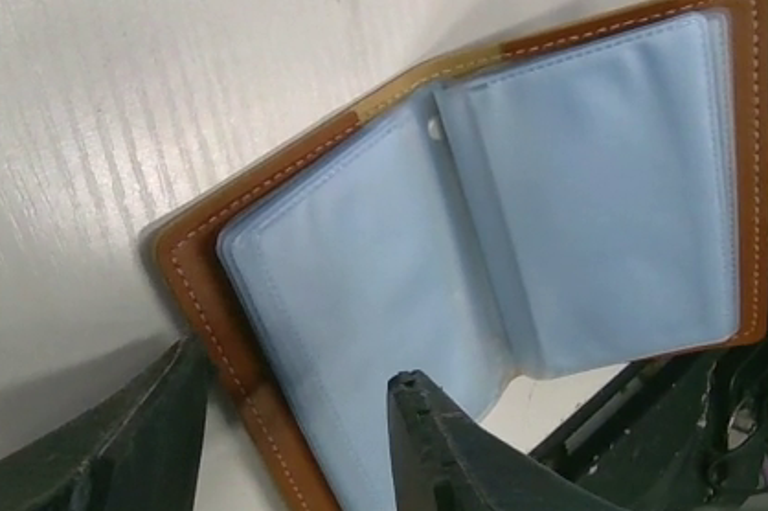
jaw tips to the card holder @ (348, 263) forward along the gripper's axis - 1.1 inches
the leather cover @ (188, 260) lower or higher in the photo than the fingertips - Higher
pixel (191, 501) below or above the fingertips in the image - Below
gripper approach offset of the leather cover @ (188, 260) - 0.6 inches
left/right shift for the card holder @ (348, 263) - Right by 0.4 inches
